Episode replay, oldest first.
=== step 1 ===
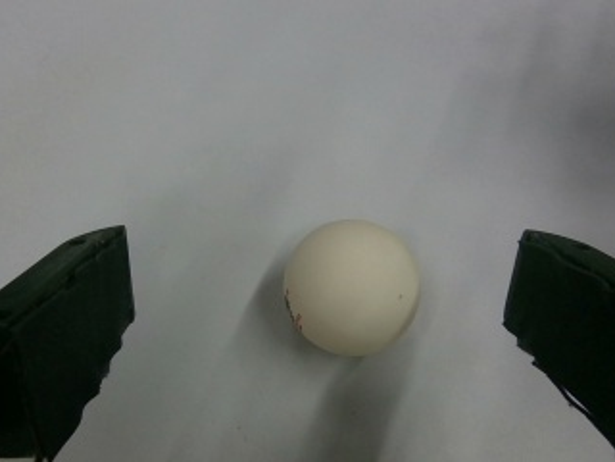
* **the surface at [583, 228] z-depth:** 169 mm
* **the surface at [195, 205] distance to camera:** 156 mm
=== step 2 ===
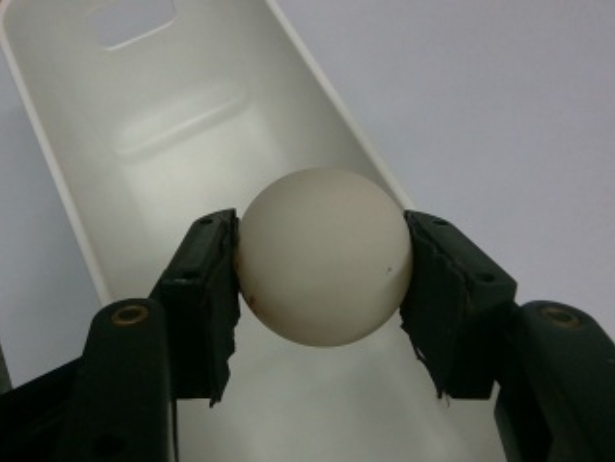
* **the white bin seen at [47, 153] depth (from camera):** 134 mm
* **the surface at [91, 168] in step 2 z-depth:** 195 mm
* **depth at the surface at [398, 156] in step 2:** 237 mm
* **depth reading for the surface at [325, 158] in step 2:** 191 mm
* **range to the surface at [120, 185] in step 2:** 225 mm
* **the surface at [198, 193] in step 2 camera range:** 229 mm
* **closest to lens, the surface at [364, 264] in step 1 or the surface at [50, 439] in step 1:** The surface at [50, 439] in step 1
